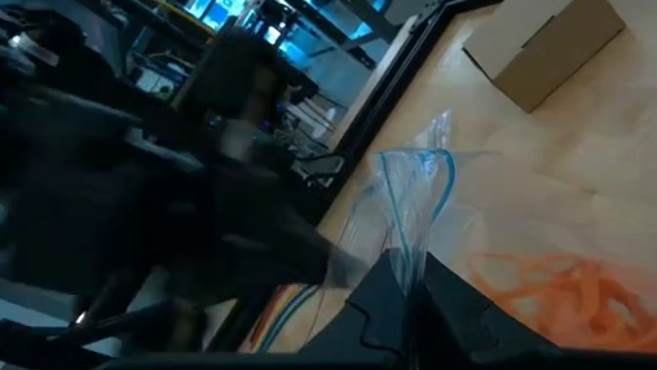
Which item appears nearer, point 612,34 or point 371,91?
point 612,34

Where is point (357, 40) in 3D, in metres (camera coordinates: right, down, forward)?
(0.176, -0.850, 2.498)

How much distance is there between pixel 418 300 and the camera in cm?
8.2

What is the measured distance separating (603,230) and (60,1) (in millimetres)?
988

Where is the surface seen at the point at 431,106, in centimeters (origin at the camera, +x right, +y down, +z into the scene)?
(13.5, -10.2, 54.3)

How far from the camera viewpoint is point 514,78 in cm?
35.4

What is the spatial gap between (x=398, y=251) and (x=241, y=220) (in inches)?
4.92

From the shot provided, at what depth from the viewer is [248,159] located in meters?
0.214

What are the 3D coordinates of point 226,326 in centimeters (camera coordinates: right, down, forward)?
(-16.1, 22.7, 67.9)

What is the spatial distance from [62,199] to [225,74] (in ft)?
0.288

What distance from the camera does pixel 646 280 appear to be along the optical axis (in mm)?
216

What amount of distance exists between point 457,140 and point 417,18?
34.9 cm

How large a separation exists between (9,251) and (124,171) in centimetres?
5.0

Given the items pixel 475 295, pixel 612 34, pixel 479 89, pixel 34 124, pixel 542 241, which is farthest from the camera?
pixel 479 89

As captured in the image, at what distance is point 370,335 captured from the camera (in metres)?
0.063

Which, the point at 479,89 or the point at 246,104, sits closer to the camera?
the point at 246,104

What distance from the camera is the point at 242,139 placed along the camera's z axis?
0.216 meters

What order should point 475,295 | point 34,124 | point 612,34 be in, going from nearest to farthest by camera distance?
point 475,295
point 34,124
point 612,34

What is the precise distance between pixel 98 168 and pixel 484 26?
0.384 m

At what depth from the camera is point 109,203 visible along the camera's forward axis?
0.173 metres

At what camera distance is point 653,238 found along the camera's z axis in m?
0.224

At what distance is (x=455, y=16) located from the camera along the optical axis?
24.56 inches

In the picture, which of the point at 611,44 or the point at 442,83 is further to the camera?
the point at 442,83
